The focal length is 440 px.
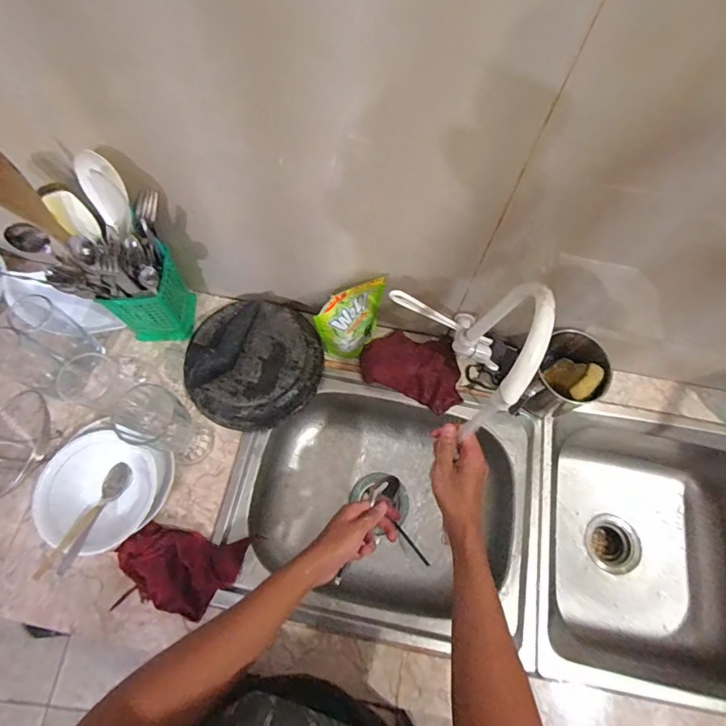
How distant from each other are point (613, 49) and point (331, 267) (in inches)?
17.71

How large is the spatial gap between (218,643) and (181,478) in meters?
0.313

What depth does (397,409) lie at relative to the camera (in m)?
0.867

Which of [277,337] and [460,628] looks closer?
[460,628]

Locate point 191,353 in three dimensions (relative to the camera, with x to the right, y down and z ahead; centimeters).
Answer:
(-26.3, -1.4, 67.7)

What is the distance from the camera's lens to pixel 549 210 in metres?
0.511

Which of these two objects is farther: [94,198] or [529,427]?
[529,427]

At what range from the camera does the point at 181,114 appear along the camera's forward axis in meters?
0.592

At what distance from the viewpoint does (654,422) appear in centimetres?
78.2

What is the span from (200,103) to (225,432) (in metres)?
0.483

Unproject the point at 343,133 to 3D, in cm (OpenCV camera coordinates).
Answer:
(-2.1, -24.9, 47.8)

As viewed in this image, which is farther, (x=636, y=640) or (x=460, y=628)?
(x=636, y=640)

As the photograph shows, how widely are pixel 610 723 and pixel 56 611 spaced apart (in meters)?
0.798

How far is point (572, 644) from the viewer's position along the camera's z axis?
649 mm

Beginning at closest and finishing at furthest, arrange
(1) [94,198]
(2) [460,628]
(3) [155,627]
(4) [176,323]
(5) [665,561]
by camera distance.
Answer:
(2) [460,628]
(1) [94,198]
(3) [155,627]
(4) [176,323]
(5) [665,561]

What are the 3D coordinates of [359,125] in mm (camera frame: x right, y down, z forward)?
(-3, -251, 466)

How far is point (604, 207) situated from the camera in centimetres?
49.9

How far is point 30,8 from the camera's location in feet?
1.531

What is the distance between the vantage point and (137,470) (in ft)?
2.246

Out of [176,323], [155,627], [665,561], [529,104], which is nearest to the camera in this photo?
[529,104]

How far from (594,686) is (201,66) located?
958 millimetres

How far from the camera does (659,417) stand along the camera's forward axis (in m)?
0.778

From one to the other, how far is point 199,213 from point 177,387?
0.295m
